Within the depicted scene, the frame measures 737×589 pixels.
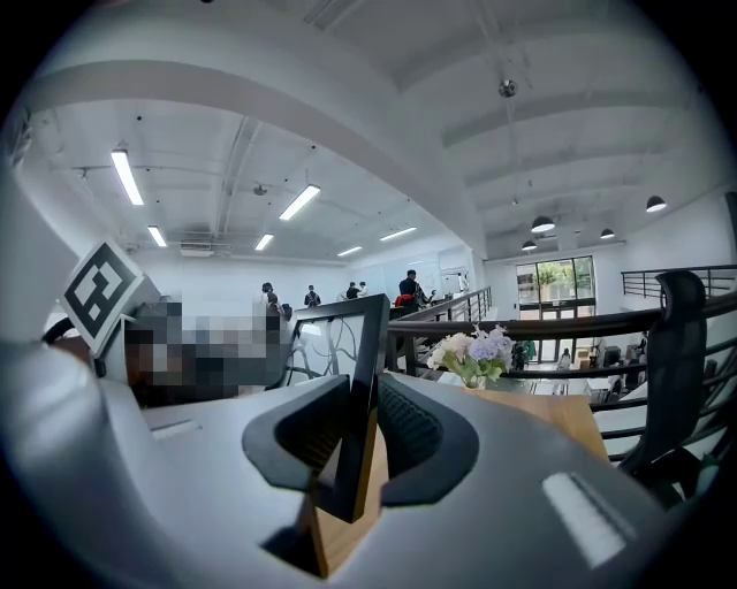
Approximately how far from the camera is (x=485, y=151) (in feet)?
7.877

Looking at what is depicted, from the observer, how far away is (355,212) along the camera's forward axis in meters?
4.776

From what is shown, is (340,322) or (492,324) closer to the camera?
(340,322)

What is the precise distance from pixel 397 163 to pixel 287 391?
152.9cm

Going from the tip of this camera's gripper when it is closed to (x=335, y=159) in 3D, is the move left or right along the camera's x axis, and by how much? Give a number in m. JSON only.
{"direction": "left", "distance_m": 0.583}

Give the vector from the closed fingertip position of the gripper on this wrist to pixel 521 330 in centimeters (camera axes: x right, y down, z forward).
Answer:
(61.1, 10.3, 44.0)

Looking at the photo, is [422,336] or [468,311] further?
[468,311]

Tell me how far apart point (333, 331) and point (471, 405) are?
10.5 centimetres

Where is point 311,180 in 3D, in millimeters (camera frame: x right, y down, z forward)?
(-1173, -2316, 3156)

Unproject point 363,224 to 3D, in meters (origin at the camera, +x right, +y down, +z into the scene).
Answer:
(-0.160, -2.257, 5.666)

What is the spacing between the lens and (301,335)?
0.151 metres

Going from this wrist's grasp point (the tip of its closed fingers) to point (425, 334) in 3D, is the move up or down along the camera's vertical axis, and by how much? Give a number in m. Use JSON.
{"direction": "down", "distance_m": 0.174}

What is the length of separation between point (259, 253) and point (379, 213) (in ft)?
13.285

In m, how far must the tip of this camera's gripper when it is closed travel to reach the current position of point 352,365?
0.009

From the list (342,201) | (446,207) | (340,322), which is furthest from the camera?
(342,201)

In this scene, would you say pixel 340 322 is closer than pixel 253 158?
Yes

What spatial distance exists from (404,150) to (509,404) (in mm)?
1900

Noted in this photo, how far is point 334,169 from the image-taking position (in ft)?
9.758

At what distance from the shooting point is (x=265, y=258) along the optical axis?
520.8cm

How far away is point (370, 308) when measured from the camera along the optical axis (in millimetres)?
129

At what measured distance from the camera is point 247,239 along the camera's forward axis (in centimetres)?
469.2

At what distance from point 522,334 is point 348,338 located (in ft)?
2.489

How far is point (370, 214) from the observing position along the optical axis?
5028 mm

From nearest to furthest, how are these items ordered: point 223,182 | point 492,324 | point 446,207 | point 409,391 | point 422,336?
point 409,391 < point 492,324 < point 422,336 < point 446,207 < point 223,182

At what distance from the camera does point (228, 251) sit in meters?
4.347

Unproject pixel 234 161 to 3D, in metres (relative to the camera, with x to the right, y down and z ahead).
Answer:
(-2.083, -2.027, 1.921)

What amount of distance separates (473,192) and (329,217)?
13.410ft
